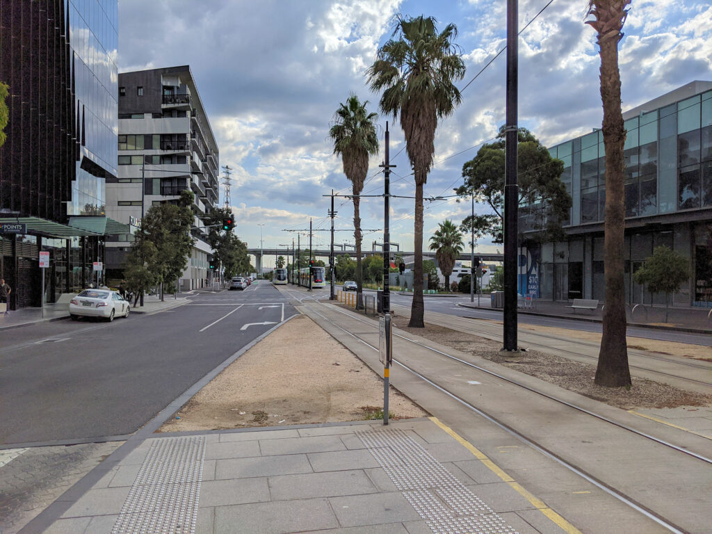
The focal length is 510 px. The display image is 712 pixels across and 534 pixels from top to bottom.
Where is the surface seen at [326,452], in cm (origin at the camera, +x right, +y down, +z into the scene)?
(-31, 195, 536)

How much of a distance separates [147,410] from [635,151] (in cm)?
3476

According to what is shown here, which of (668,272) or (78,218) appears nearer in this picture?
(668,272)

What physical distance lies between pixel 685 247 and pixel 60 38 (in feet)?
128

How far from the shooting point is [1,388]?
8758 millimetres

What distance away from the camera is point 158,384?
30.4ft

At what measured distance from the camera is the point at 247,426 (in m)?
6.46

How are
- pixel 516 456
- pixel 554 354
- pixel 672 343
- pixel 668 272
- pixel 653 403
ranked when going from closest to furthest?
pixel 516 456 < pixel 653 403 < pixel 554 354 < pixel 672 343 < pixel 668 272

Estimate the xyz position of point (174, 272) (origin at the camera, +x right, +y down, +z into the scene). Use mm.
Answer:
(-13434, 438, 37688)

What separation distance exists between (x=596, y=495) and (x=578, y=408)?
316cm

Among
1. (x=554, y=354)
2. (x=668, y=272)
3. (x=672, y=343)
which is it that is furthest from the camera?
(x=668, y=272)

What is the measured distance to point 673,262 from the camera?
930 inches

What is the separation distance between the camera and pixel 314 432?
6.09m

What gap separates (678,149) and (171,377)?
104 feet

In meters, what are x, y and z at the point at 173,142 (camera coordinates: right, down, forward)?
(-23.39, -16.00, 65.12)

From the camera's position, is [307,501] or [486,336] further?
[486,336]

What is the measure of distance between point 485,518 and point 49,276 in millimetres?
33072

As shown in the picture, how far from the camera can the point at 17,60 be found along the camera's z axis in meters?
26.0

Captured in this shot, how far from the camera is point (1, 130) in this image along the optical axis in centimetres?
1217

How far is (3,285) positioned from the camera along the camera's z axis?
23047 millimetres

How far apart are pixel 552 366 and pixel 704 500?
6878mm

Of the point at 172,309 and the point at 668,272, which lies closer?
the point at 668,272

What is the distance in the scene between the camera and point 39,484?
15.3ft
